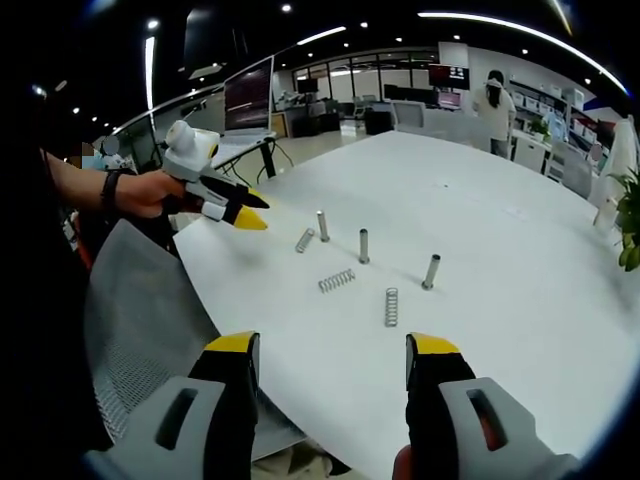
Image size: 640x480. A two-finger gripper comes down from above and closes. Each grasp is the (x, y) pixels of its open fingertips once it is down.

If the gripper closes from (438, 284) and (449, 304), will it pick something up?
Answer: No

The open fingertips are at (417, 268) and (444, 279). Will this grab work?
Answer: Yes

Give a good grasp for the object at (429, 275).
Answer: [[427, 265], [436, 283]]

